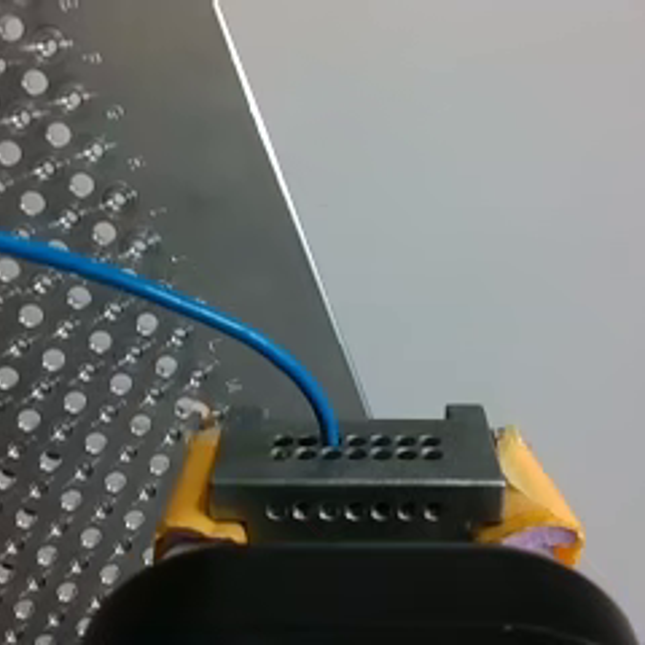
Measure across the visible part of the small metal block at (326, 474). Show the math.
Physical size ≈ 4.0 cm
Endpoints: (213, 476), (498, 472)
Size in the image = sqrt((498 - 213)^2 + (476 - 472)^2) = 285 px
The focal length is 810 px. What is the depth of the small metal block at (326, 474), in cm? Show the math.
Distance = focal length * physical size / size in the image = 810 * 4.0 / 285 = 11.4 cm
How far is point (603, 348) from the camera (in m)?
0.395
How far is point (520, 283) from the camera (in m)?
0.376
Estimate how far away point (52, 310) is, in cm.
32.7
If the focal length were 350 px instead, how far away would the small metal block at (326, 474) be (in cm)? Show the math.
Distance = focal length * physical size / size in the image = 350 * 4.0 / 285 = 4.9 cm
